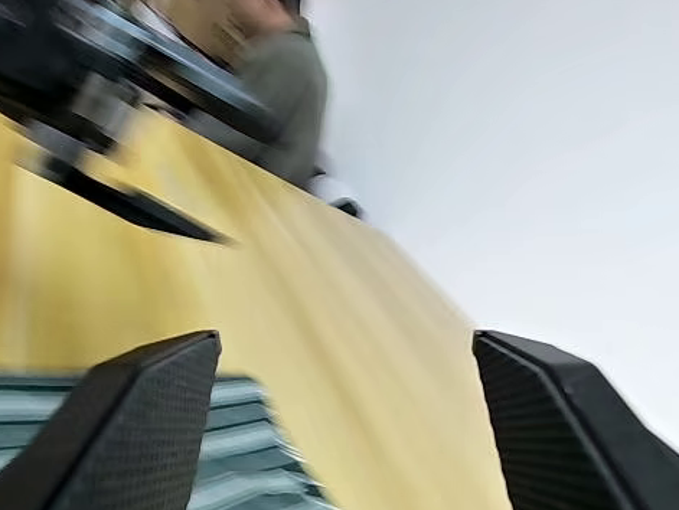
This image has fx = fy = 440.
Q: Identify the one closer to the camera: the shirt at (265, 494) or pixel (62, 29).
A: pixel (62, 29)
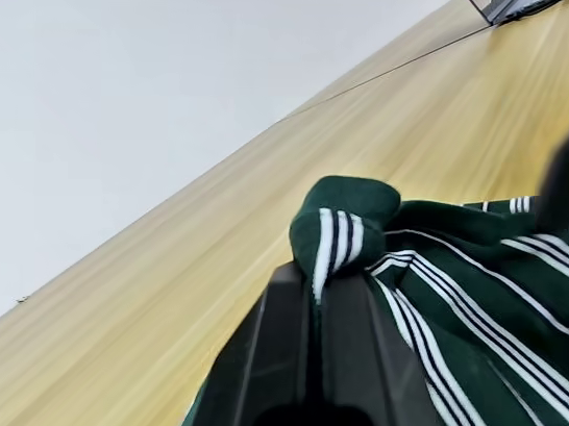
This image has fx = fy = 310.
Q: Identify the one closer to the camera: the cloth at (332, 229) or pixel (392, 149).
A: the cloth at (332, 229)
